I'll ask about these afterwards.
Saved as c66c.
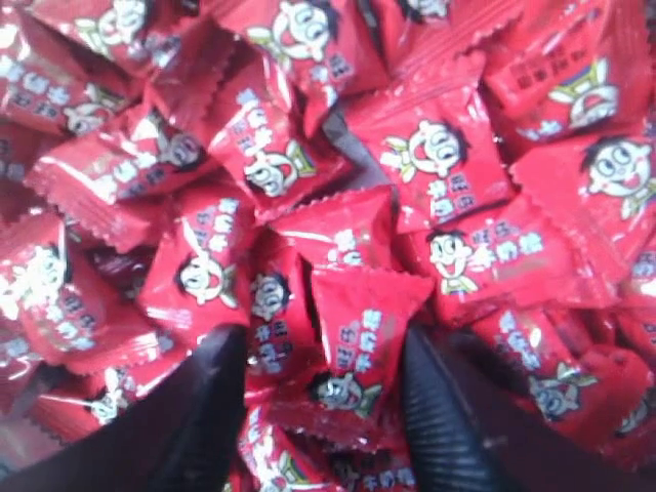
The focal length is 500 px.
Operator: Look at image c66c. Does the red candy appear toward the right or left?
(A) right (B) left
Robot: (B) left
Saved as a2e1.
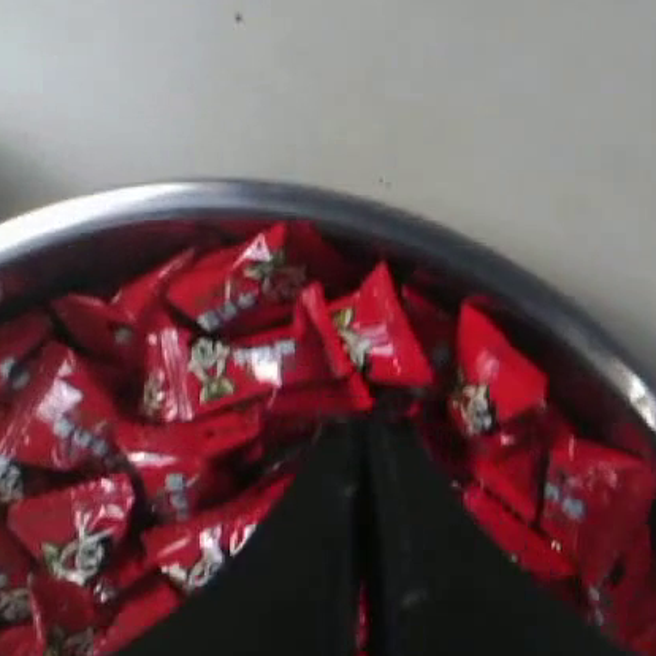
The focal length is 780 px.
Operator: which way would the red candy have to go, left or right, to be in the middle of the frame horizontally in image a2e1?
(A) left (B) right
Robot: (B) right
